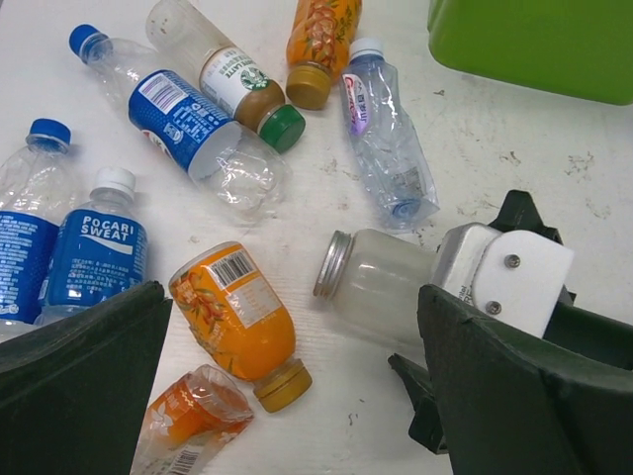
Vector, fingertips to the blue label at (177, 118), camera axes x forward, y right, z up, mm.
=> 189, -96, 116
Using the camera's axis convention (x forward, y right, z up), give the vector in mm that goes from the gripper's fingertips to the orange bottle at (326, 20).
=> 224, 24, 212
